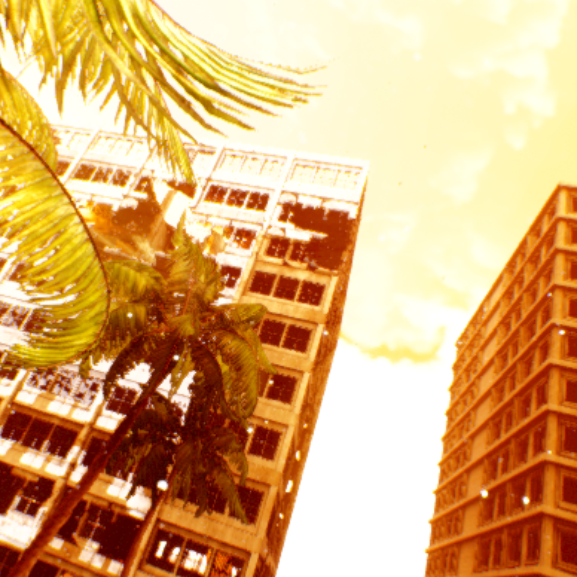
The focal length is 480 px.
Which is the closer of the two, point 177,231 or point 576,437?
point 177,231

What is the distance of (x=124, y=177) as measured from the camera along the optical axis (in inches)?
1377

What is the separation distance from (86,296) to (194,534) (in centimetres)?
1993

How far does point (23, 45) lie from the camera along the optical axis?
13.4 feet

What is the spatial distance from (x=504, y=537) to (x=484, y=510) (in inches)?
205

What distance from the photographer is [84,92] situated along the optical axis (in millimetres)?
1983

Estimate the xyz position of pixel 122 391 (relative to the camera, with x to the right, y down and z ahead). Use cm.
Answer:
(-1031, 635, 2767)

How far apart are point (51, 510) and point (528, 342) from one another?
105 ft

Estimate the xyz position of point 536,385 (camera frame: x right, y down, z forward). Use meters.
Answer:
(15.56, 6.44, 32.46)

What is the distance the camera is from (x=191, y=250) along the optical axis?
11017mm

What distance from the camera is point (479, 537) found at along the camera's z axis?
34118 millimetres

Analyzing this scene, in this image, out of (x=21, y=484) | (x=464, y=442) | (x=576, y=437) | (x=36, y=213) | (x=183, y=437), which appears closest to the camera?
(x=36, y=213)

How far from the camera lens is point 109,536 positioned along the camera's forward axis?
89.3 feet

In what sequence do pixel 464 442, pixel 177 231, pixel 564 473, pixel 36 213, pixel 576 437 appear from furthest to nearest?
1. pixel 464 442
2. pixel 576 437
3. pixel 564 473
4. pixel 177 231
5. pixel 36 213

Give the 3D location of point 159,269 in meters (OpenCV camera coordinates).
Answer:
(-8.89, -1.21, 31.68)

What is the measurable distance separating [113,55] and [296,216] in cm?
3244

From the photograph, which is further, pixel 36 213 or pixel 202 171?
pixel 202 171

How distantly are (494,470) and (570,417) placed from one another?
10041 millimetres

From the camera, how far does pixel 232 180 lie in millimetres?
32420

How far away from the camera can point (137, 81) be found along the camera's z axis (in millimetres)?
1668

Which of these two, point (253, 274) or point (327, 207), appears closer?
point (253, 274)

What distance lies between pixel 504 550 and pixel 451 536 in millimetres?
12377

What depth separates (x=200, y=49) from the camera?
1.86 meters
